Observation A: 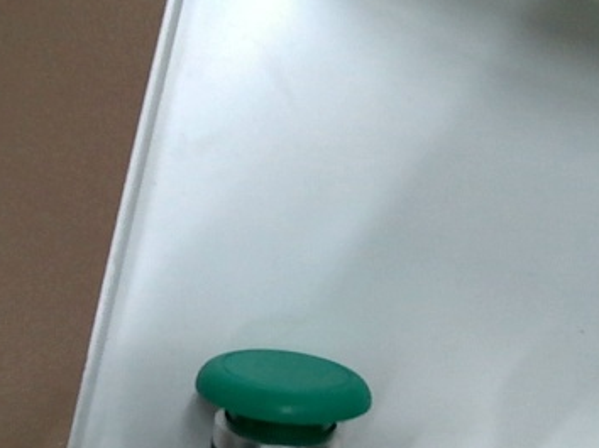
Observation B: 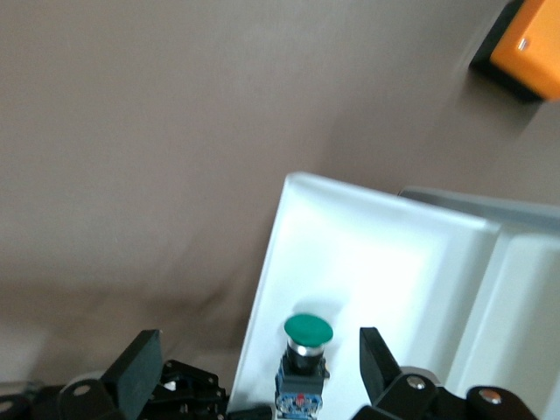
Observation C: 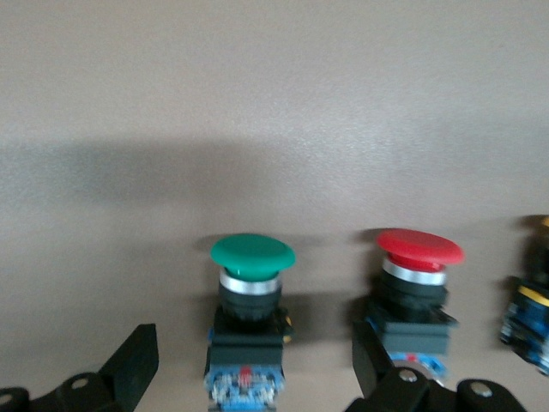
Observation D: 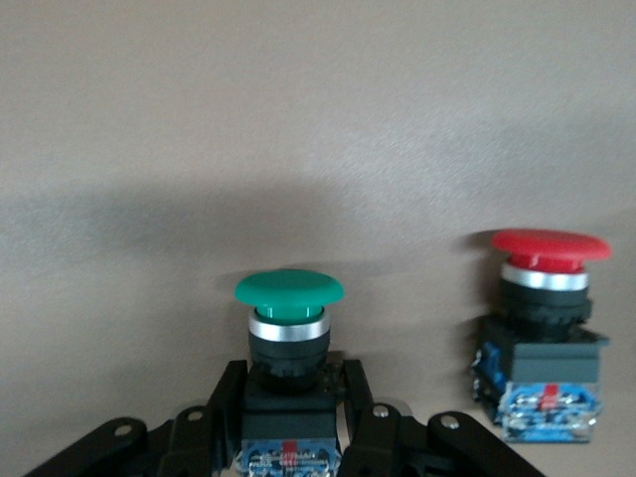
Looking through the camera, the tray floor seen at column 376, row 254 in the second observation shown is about 25.3 centimetres away.
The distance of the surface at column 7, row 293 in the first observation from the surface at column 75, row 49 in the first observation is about 9.0 centimetres.
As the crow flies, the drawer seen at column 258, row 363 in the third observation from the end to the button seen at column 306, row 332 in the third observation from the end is 5.2 centimetres.
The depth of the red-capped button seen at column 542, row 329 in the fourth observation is 13.9 centimetres.
